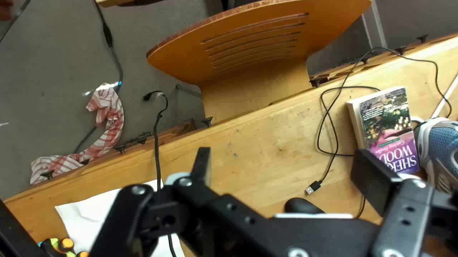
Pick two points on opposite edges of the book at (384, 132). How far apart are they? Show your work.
Real size ≈ 10.8 cm
Edges: (356, 138), (411, 128)
Size in pixels = √((411 − 356)² + (138 − 128)²) = 56 px
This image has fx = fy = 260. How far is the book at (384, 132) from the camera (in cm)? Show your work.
Depth = focal length × real size ÷ size in pixels = 260 × 10.8 ÷ 56 = 50.1 cm
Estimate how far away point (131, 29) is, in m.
1.27
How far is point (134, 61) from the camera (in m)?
1.29
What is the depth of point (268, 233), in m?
0.08
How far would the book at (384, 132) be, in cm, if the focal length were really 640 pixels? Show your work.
Depth = focal length × real size ÷ size in pixels = 640 × 10.8 ÷ 56 = 123.4 cm
